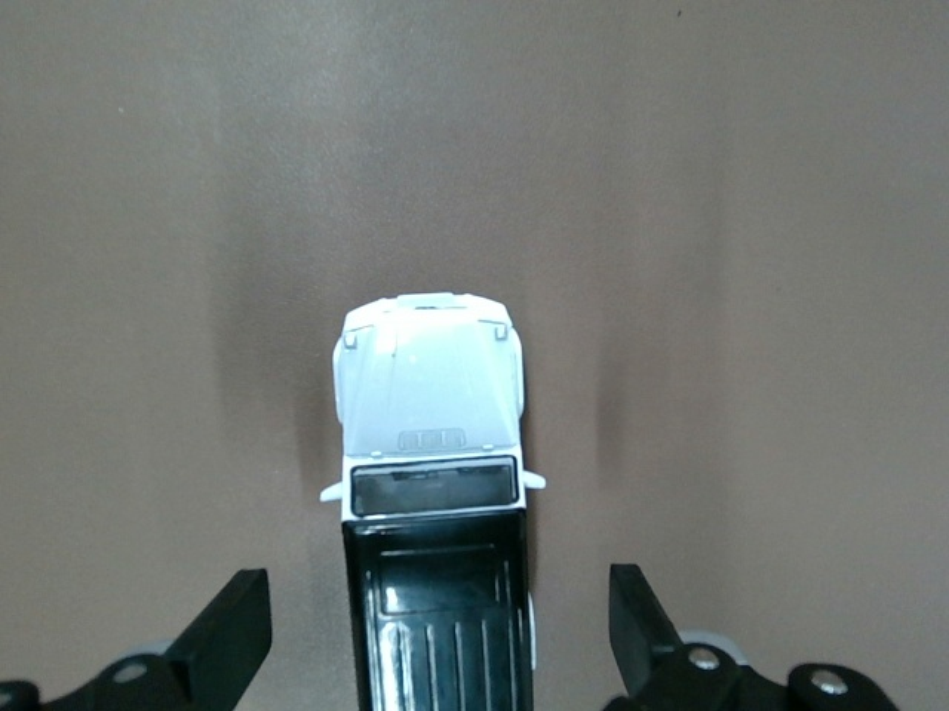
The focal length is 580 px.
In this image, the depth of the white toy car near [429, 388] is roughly fifteen centimetres.
